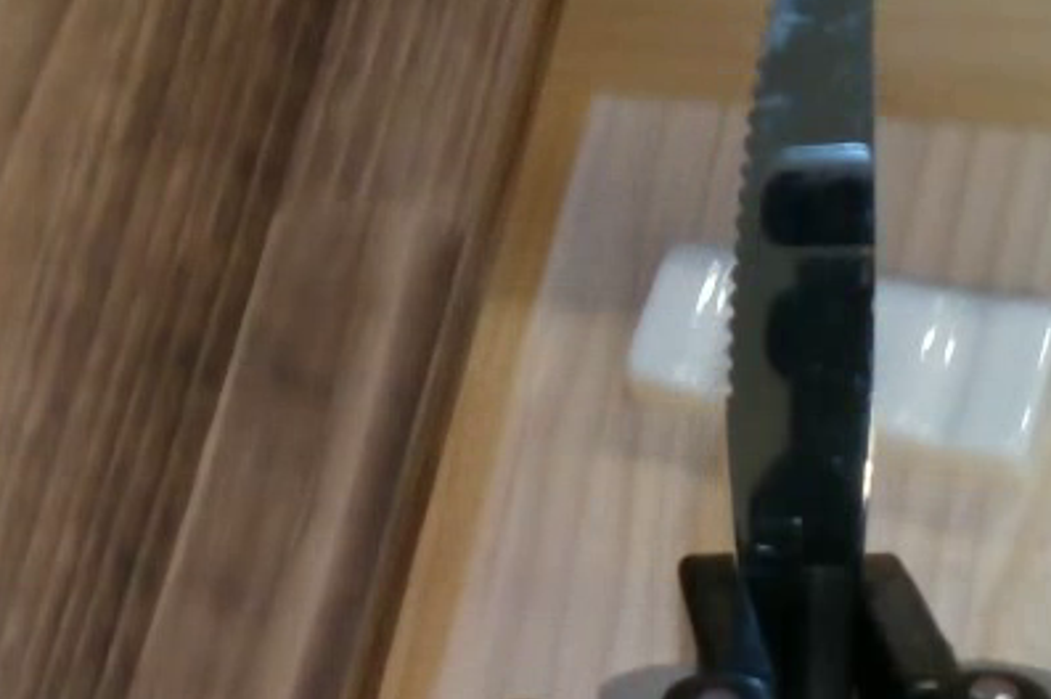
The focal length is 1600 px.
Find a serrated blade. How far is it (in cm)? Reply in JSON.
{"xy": [808, 184], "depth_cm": 15.5}
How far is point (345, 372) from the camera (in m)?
0.350
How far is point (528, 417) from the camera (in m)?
0.455
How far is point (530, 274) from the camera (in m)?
0.469
